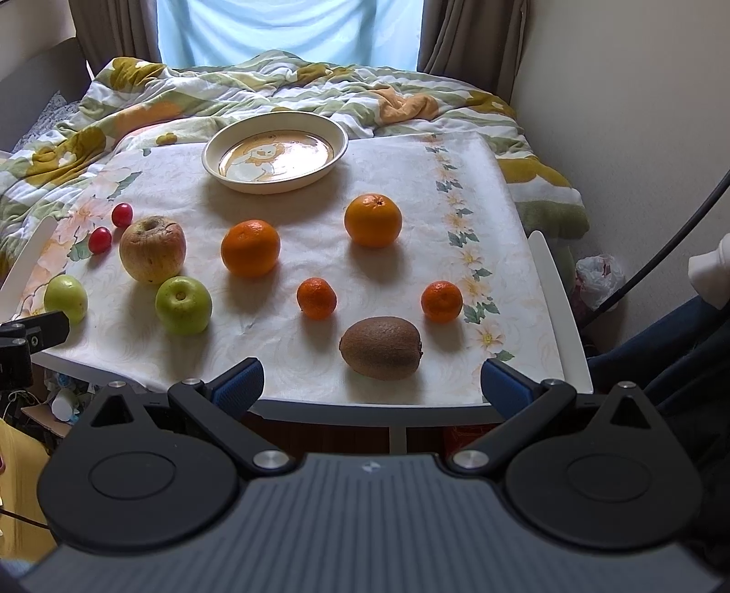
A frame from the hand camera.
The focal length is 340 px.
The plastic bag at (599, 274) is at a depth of 700mm.
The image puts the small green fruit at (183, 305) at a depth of 239mm.
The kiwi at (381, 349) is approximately 60mm in width.
